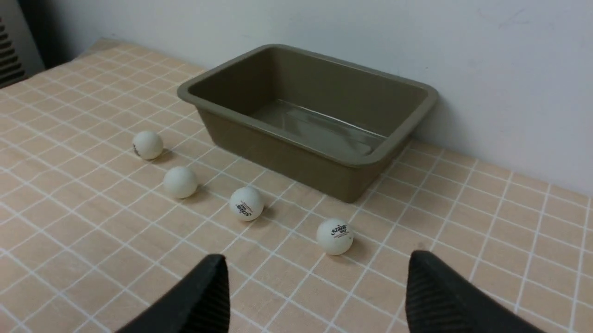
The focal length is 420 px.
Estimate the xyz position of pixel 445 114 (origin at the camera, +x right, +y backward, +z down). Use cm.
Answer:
(20.0, -60.2, -8.5)

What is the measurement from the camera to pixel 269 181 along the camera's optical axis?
0.556m

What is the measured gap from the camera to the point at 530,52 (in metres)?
0.501

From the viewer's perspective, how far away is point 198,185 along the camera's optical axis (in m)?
0.549

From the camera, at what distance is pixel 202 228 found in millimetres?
487

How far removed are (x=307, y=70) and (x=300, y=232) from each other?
0.984ft

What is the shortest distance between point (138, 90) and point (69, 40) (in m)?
0.477

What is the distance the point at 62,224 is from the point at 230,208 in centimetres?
19.5

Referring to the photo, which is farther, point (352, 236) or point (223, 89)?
point (223, 89)

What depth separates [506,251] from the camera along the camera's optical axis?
467 millimetres

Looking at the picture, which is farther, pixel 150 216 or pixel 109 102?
pixel 109 102

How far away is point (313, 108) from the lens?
694 mm

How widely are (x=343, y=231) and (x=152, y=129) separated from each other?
0.373 meters

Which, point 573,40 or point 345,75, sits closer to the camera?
point 573,40

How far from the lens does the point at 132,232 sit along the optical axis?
48.1 cm

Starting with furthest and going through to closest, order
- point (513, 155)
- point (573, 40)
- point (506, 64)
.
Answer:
point (513, 155), point (506, 64), point (573, 40)

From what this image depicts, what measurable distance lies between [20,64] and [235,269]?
34.98 inches

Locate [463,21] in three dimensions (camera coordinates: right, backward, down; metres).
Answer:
(0.197, -0.526, -0.190)

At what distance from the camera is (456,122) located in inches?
23.56

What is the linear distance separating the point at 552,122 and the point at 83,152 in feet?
2.069

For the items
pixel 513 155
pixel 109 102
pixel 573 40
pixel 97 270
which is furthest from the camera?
pixel 109 102

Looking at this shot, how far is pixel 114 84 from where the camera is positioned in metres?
0.774

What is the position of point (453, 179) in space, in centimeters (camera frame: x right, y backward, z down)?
(19.9, -56.5, 0.8)
